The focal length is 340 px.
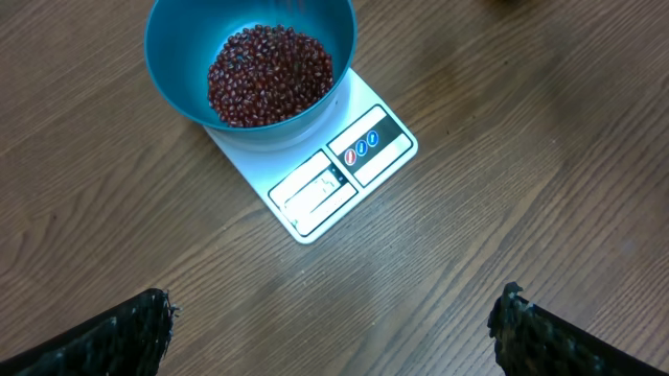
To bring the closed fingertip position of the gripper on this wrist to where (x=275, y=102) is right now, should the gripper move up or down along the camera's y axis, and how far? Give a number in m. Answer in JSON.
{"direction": "up", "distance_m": 0.112}

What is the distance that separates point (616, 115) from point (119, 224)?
1.727 feet

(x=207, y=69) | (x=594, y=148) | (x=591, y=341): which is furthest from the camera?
(x=594, y=148)

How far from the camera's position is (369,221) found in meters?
0.33

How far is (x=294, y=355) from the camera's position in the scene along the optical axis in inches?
12.14

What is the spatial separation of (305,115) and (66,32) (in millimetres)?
347

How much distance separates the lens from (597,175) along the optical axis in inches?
13.42

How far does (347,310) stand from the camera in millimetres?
316

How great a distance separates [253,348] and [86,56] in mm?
372

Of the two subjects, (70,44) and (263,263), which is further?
(70,44)

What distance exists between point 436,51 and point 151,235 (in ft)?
1.18

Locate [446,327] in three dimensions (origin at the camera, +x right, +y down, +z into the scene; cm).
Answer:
(10.2, 12.8, 31.2)

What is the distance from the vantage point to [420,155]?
349 millimetres

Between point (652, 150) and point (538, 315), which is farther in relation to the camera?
point (652, 150)

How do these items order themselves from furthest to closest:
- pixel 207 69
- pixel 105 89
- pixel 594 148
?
pixel 105 89, pixel 594 148, pixel 207 69

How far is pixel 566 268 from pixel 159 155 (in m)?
0.42

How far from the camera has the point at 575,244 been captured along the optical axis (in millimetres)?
326

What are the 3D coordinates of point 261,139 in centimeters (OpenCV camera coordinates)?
(-6.3, -4.2, 28.9)

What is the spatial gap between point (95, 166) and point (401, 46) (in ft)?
1.16

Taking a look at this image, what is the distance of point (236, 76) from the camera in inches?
12.64

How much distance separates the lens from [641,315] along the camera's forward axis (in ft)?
1.02

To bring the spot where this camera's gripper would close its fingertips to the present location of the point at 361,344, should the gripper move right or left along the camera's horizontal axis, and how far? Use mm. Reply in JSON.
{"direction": "right", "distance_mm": 23}

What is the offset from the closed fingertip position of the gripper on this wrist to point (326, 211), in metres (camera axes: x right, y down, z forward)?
(-0.008, -0.013, 0.226)

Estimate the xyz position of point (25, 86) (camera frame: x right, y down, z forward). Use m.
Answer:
(-0.349, -0.116, 0.377)

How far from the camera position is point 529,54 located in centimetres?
37.3

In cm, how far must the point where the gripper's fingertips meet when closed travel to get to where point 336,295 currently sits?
23.4

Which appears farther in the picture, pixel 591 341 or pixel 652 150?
pixel 652 150
